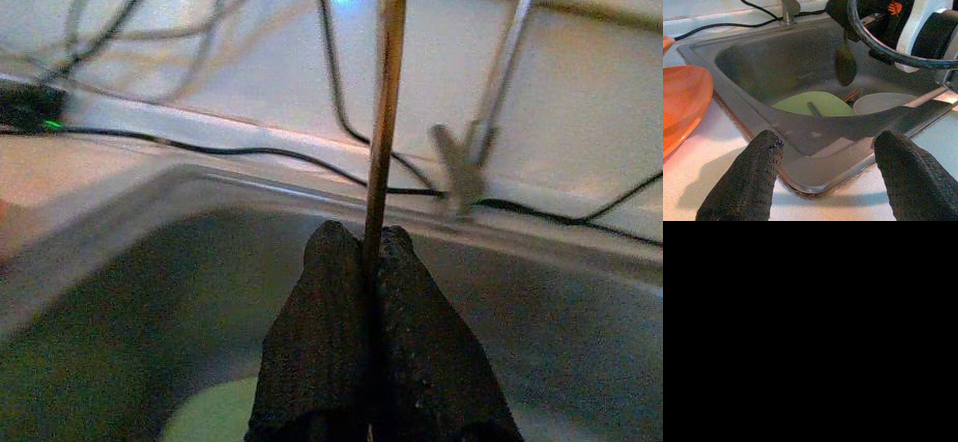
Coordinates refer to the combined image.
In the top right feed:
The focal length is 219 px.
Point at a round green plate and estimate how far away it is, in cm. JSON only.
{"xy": [817, 103], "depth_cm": 53.1}
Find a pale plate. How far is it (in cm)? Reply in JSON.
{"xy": [887, 102], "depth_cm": 48.7}
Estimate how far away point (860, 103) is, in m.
0.48
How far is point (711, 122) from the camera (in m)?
0.21
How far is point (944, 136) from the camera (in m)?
0.19
